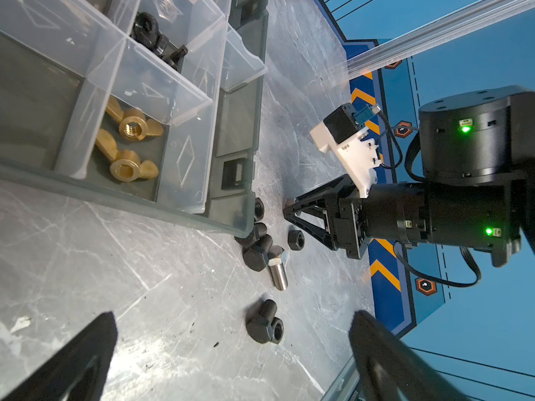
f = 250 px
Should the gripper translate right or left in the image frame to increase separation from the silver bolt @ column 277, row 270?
Left

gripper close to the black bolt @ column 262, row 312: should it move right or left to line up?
Right

